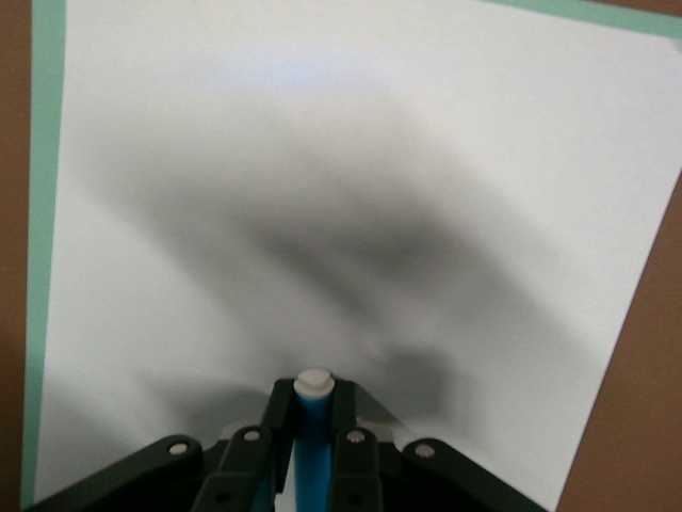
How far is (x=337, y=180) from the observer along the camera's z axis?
143 mm

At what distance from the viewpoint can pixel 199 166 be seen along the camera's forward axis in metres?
0.144

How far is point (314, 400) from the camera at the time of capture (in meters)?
0.143

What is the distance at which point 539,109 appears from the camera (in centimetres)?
13.5

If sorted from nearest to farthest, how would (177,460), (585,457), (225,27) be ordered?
1. (177,460)
2. (225,27)
3. (585,457)

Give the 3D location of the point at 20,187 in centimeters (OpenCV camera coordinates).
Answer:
(-11.9, -2.6, 15.0)

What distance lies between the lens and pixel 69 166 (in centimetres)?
14.7

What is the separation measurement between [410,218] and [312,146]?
1.64 inches

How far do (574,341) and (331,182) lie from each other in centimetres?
10.5

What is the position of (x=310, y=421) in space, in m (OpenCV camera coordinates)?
(-0.012, 0.058, 0.145)

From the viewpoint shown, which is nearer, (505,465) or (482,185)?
(482,185)

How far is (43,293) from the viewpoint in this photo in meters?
0.158

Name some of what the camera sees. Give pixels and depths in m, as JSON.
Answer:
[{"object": "slim bright-blue marker", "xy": [312, 448], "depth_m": 0.146}]

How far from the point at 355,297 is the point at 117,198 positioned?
0.093m

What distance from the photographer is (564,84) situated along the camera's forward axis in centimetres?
13.3

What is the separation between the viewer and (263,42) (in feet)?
0.443

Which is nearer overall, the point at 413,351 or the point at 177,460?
the point at 177,460

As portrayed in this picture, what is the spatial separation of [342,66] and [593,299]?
119mm
